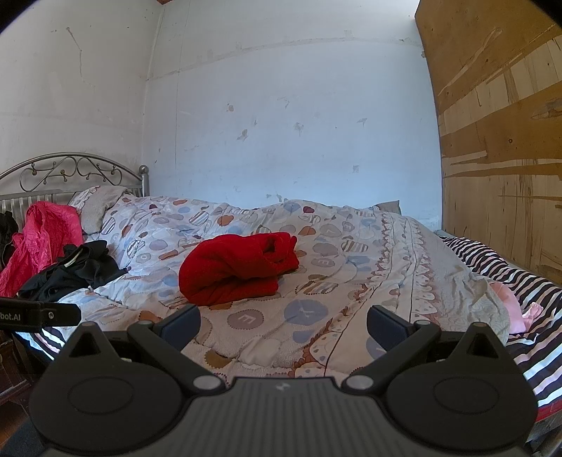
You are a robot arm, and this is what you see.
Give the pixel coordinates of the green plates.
not visible
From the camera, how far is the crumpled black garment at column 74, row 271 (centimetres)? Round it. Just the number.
54
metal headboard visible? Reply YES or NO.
YES
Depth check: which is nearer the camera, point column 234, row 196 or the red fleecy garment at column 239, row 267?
red fleecy garment at column 239, row 267
